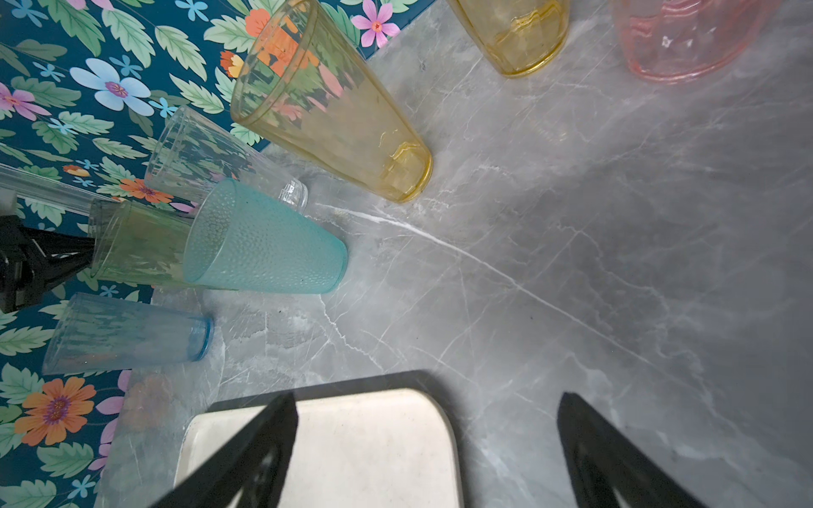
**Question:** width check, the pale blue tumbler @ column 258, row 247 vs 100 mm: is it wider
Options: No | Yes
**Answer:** No

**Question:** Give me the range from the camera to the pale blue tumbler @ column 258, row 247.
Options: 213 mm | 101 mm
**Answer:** 213 mm

